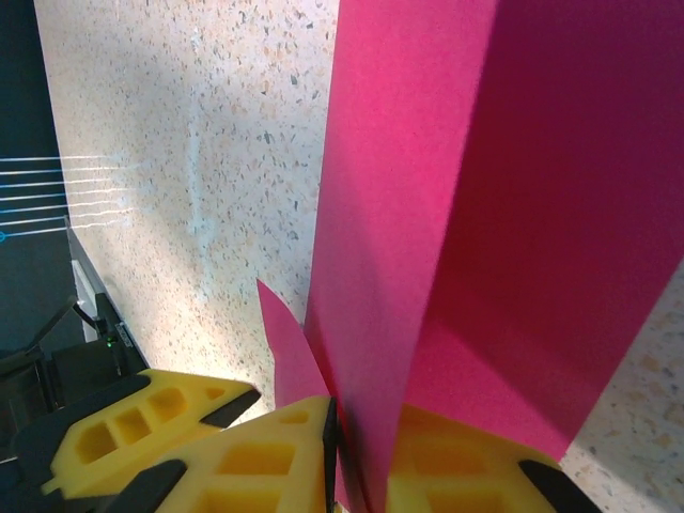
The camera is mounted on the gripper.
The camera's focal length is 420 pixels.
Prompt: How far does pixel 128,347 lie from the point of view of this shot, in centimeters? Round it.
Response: about 42 cm

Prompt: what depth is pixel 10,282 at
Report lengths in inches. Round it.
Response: about 24 in

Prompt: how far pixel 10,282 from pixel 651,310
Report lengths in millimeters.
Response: about 778 mm

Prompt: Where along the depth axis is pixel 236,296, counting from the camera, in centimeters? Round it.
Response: about 21 cm

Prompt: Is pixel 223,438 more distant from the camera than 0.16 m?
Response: no

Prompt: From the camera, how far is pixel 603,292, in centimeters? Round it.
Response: about 7 cm

